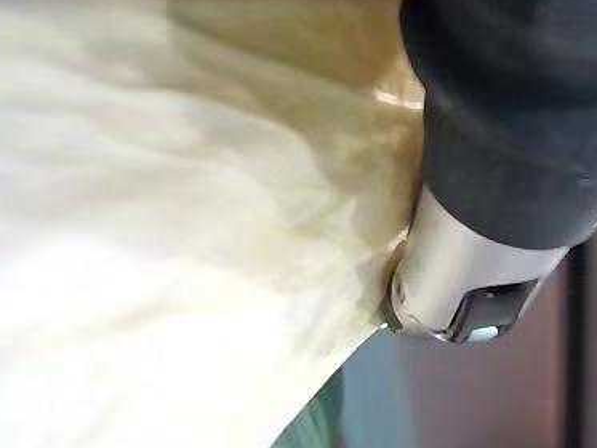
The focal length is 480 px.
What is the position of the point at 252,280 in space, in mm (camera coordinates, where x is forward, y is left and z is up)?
(106, 9, -12)

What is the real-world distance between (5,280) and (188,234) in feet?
0.171

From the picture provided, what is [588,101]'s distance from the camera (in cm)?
6.0

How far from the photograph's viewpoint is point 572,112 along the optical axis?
0.060 metres

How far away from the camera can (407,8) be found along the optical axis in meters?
0.071

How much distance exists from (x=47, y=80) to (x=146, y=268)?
0.146 ft

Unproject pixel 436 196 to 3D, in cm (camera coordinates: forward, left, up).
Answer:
(9.1, -2.7, 0.5)

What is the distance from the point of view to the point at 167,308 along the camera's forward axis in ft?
0.348

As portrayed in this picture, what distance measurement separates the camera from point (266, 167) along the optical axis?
95mm

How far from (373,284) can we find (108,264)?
5.5cm

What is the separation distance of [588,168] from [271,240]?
0.063 meters

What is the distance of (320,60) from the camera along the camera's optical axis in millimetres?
91

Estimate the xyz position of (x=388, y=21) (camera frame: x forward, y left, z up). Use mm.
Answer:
(86, -17, 38)

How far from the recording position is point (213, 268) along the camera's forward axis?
0.105 m

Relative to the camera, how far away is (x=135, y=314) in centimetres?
11.0

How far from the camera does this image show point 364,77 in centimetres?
9.1

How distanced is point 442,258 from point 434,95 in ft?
0.138

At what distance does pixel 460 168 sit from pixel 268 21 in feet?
0.154
